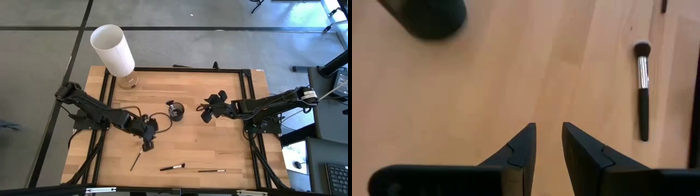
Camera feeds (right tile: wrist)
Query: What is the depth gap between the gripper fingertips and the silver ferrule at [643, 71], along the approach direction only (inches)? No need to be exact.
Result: Moving straight along its axis, the tool tip reaches the level of the silver ferrule at [643, 71] after 6in.
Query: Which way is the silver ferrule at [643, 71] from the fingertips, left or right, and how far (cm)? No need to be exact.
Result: The side offset from the fingertips to the silver ferrule at [643, 71] works out to 16cm right.
